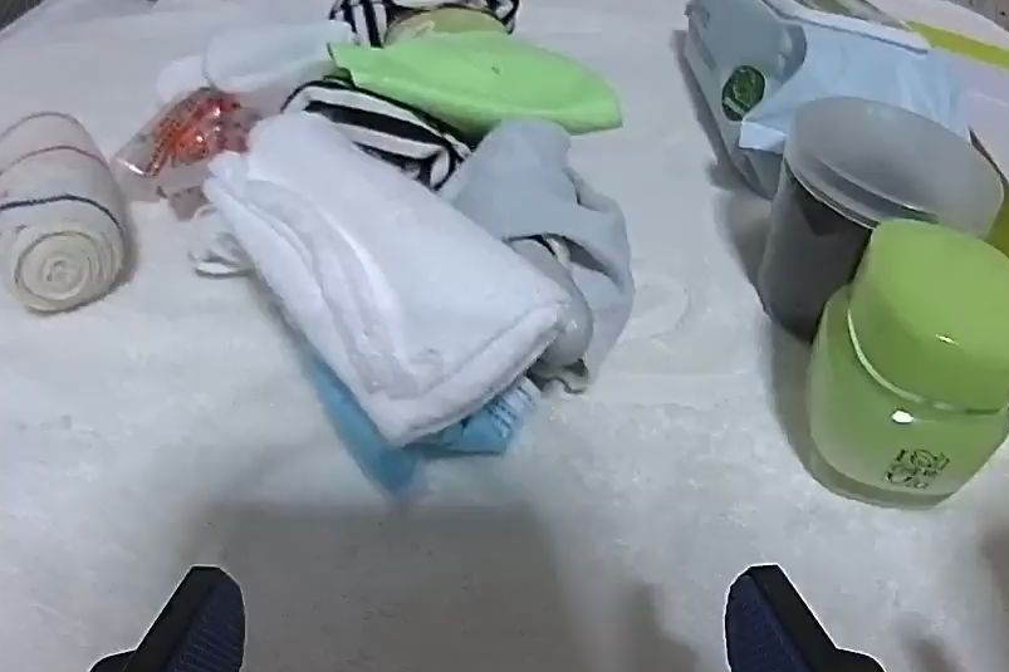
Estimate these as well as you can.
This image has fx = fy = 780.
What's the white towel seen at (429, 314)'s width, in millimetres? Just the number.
43
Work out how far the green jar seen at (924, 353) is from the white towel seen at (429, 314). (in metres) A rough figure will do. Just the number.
0.11
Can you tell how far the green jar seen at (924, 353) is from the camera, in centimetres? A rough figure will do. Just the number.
15
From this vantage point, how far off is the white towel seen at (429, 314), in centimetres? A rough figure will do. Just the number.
16
